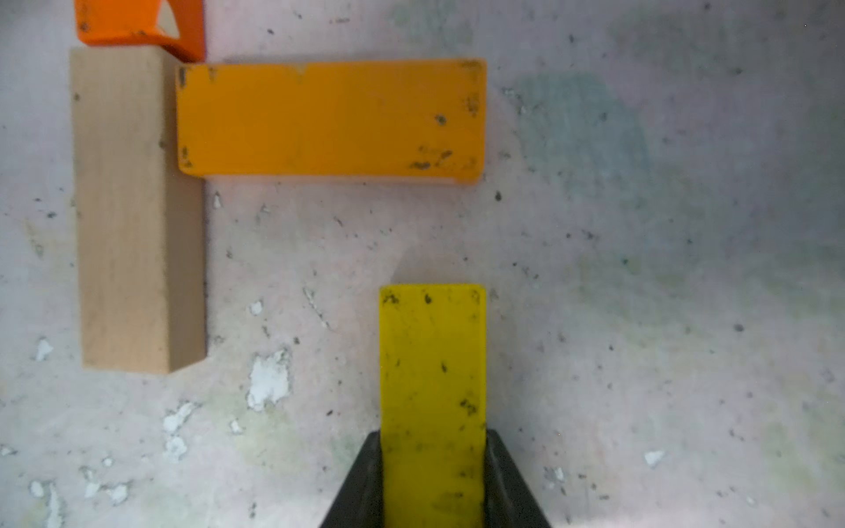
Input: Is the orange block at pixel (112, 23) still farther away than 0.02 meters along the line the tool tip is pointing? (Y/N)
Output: Y.
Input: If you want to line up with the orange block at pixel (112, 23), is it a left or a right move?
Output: Left, I think.
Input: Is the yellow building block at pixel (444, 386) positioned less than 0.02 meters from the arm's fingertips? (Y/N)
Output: N.
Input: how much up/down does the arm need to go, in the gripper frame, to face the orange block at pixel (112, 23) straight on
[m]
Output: A correction of 0.109 meters up.
